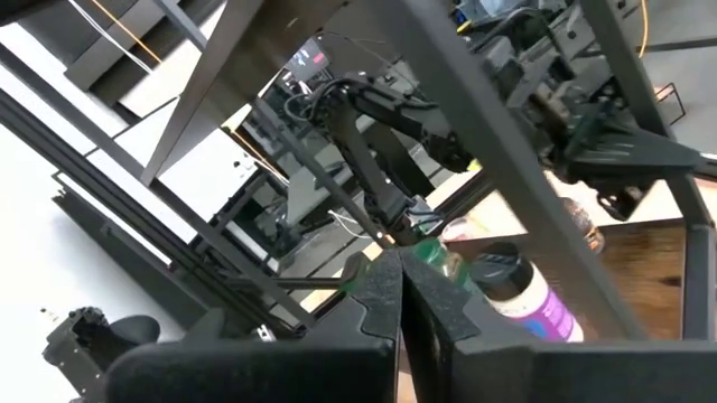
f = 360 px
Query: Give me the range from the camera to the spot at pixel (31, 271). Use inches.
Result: Approximately 92.5 in
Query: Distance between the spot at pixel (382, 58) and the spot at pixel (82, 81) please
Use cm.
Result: Approximately 253.9 cm
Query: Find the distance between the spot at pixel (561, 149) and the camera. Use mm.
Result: Approximately 313 mm
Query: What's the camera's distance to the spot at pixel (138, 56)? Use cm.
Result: Approximately 281.7 cm
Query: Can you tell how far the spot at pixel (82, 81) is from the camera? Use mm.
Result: Approximately 2717 mm
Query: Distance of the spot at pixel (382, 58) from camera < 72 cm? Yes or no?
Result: No
